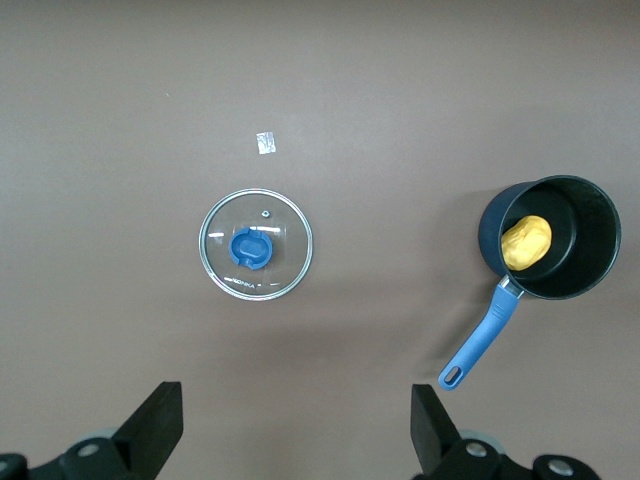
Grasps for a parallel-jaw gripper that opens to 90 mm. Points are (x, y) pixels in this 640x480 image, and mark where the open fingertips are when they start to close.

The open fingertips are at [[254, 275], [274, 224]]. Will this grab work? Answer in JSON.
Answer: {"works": true}

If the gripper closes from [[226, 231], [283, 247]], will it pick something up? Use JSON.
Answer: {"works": true}

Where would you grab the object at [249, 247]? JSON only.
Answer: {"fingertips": [[237, 224], [269, 268]]}

